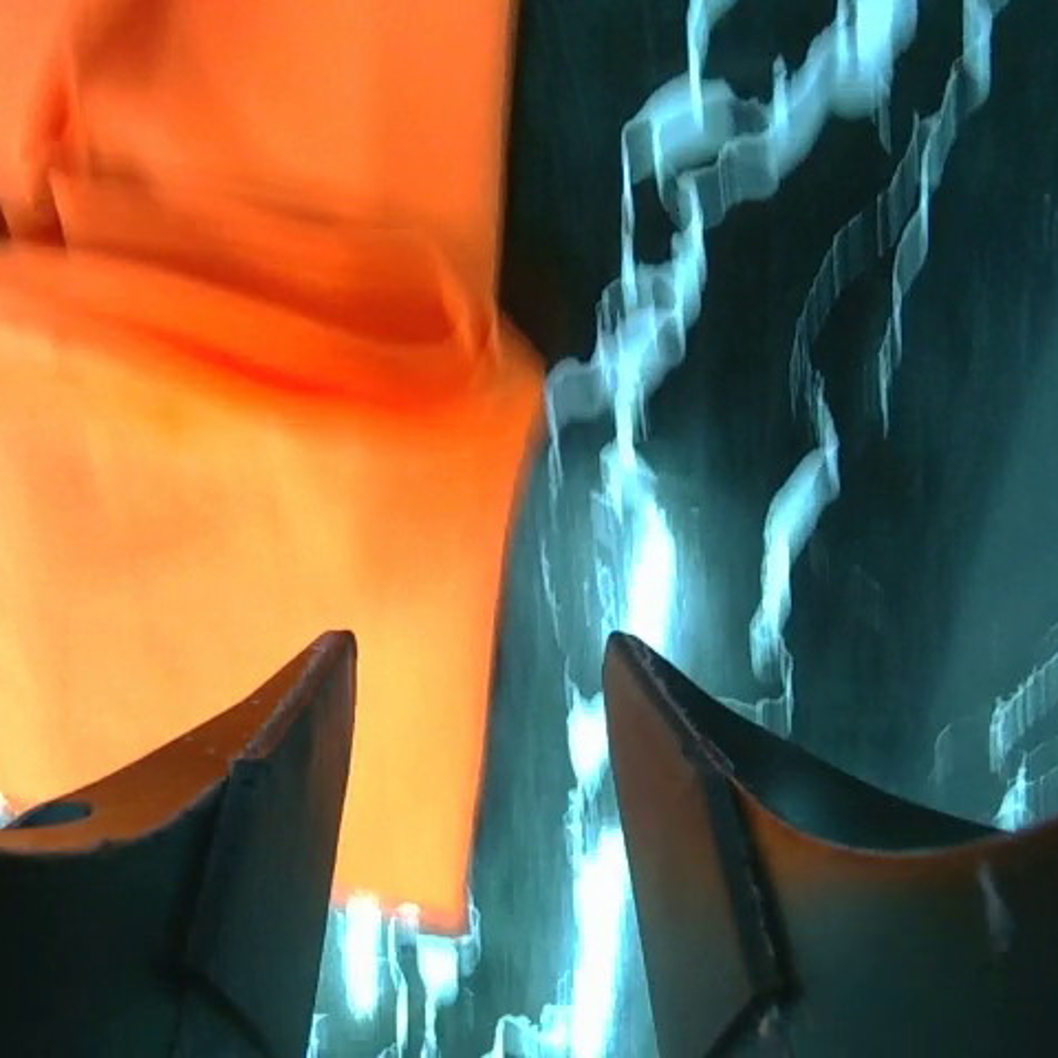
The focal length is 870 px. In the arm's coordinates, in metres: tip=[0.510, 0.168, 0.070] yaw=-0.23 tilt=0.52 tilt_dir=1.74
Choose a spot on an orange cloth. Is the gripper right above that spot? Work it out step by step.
Orange cloth: pixel (89, 472)
Spot straight below the gripper: (533, 527)
Offset right in the image ≈ -0.101 m
Offset up in the image ≈ 0.014 m
Image right, in the arm's axes = (cos(yaw), sin(yaw)) = (cos(-0.23), sin(-0.23)) = (0.974, -0.228)
Image up, in the arm's axes = (-sin(yaw), cos(yaw)) = (0.228, 0.974)
Move = offset right · image right + offset up · image up = -0.101 · (0.974, -0.228) + 0.014 · (0.228, 0.974) = (-0.095, 0.037) m
Goal = tip + move = (0.510, 0.168) + (-0.095, 0.037) = (0.415, 0.205) m
Length of the move = √((-0.095)² + 0.037²) = 0.102 m
Lined up (within 0.02 m)? 0.102 ≥ 0.02, so no
